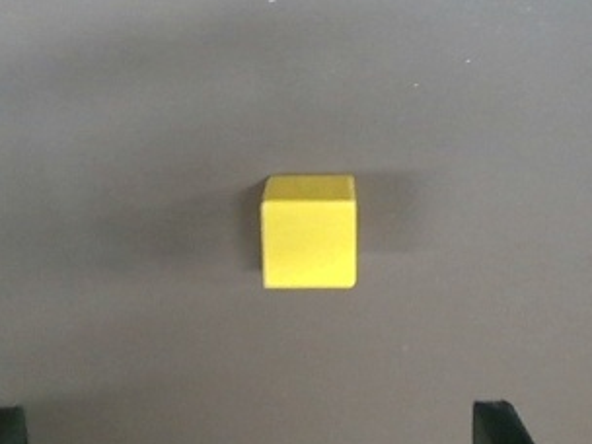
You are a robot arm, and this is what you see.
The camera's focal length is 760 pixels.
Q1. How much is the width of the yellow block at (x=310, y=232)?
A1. Roughly 5.2 cm.

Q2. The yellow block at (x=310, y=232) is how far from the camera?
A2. Roughly 40.4 cm.

